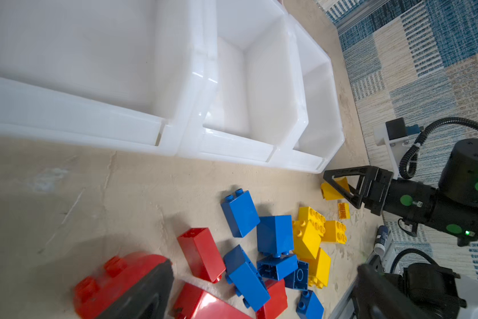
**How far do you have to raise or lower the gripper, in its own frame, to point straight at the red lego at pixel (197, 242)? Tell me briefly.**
Move the gripper 0.032m down.

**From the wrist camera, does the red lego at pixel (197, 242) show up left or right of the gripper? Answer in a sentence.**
To bring the tool in line with the red lego at pixel (197, 242), nudge it left.

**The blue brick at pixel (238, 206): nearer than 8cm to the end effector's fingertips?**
no

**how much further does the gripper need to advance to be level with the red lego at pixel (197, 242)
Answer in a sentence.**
The along-axis distance from the fingertips to the red lego at pixel (197, 242) works out to 0.051m.

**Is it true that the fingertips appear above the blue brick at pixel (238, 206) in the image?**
No.

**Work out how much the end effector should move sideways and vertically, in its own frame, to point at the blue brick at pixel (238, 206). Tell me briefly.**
It's 0.024m left and 0.043m down.

